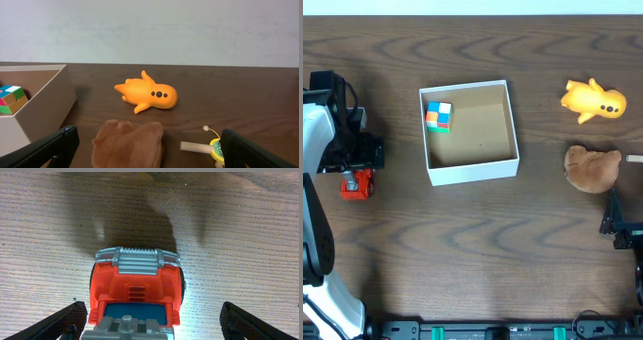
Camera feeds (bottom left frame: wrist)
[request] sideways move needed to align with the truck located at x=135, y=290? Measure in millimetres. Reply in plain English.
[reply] My estimate is 8 mm to the left.
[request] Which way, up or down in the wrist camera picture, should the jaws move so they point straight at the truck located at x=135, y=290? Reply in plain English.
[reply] Go up.
